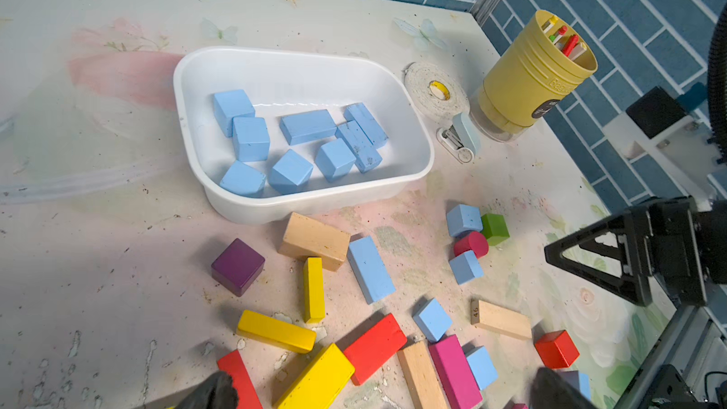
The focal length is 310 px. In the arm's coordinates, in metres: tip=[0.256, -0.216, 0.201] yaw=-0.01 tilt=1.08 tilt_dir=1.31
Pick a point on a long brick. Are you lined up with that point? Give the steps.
Long brick: at (370, 269)
Where the gripper would land if it went straight down: (284, 391)
Gap right in the picture ~ 0.069 m
Gap up in the picture ~ 0.099 m
Picture right, in the arm's axes = (cos(yaw), sin(yaw)) = (cos(-0.01), sin(-0.01)) = (1.000, -0.010)
Picture up, in the arm's axes = (-sin(yaw), cos(yaw)) = (0.010, 1.000)
Move = gap right * picture right + gap up * picture up = 0.069 * (1.000, -0.010) + 0.099 * (0.010, 1.000) = (0.070, 0.098) m
New position = tip + move = (0.256, -0.216) + (0.070, 0.098) = (0.326, -0.118) m
Distance to move = sqrt(0.070**2 + 0.098**2) = 0.120 m
Lined up (within 0.02 m)? 0.120 >= 0.02, so no
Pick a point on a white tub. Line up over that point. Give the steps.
White tub: at (273, 202)
Where the gripper would land if it went straight down: (284, 391)
Gap right in the picture ~ -0.035 m
Gap up in the picture ~ 0.123 m
Picture right, in the arm's axes = (cos(yaw), sin(yaw)) = (cos(-0.01), sin(-0.01)) = (1.000, -0.010)
Picture up, in the arm's axes = (-sin(yaw), cos(yaw)) = (0.010, 1.000)
Move = gap right * picture right + gap up * picture up = -0.035 * (1.000, -0.010) + 0.123 * (0.010, 1.000) = (-0.034, 0.123) m
New position = tip + move = (0.256, -0.216) + (-0.034, 0.123) = (0.222, -0.093) m
Distance to move = sqrt((-0.034)**2 + 0.123**2) = 0.128 m
Lined up to begin with (within 0.02 m)? 0.128 >= 0.02, so no
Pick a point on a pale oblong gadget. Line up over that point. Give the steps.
Pale oblong gadget: at (462, 137)
Where the gripper would land if it went straight down: (284, 391)
Gap right in the picture ~ 0.199 m
Gap up in the picture ~ 0.296 m
Picture right, in the arm's axes = (cos(yaw), sin(yaw)) = (cos(-0.01), sin(-0.01)) = (1.000, -0.010)
Picture up, in the arm's axes = (-sin(yaw), cos(yaw)) = (0.010, 1.000)
Move = gap right * picture right + gap up * picture up = 0.199 * (1.000, -0.010) + 0.296 * (0.010, 1.000) = (0.202, 0.294) m
New position = tip + move = (0.256, -0.216) + (0.202, 0.294) = (0.458, 0.078) m
Distance to move = sqrt(0.202**2 + 0.294**2) = 0.357 m
Lined up to begin with (within 0.02 m)? 0.357 >= 0.02, so no
